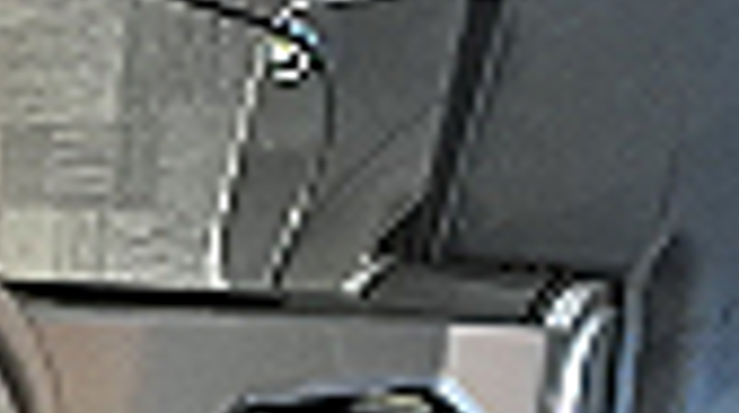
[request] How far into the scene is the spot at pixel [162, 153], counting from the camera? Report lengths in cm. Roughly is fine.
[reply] The camera is 127 centimeters from the spot at pixel [162, 153].
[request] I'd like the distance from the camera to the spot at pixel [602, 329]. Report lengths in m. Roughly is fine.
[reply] 0.42 meters from the camera.
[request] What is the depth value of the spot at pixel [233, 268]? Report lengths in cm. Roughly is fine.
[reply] Its depth is about 72 centimeters.
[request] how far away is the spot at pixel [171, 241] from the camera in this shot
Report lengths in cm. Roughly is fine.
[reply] Estimated at 123 centimeters.
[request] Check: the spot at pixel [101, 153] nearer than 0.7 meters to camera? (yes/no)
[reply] No
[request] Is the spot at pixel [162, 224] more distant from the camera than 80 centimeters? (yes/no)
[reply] Yes
